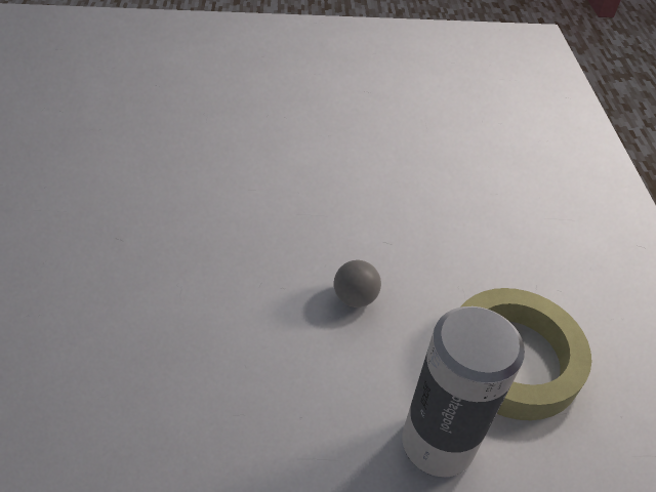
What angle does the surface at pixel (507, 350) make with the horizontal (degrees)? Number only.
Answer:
0
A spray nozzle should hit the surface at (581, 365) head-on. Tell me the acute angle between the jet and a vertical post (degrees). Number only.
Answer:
0
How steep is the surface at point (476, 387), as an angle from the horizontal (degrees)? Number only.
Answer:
90
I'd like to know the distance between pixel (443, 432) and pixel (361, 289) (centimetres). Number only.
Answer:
15.0
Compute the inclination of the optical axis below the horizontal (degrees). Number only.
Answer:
47
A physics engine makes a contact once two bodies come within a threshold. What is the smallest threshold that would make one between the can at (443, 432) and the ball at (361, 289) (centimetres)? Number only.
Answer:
9.7
